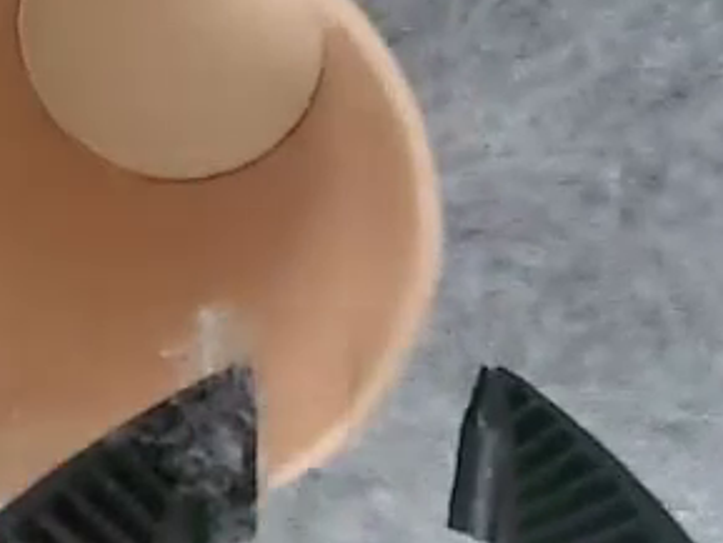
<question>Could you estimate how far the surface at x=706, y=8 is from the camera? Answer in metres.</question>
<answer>About 0.198m.</answer>
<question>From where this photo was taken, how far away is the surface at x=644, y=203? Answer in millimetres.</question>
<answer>About 214mm.</answer>
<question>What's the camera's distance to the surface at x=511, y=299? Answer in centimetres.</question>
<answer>About 22.2cm.</answer>
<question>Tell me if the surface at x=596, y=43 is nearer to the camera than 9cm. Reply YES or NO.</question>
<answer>NO.</answer>
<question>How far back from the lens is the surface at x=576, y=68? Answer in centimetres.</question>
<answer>About 20.2cm.</answer>
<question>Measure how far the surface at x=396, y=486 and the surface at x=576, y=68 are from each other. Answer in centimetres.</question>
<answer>About 9.5cm.</answer>
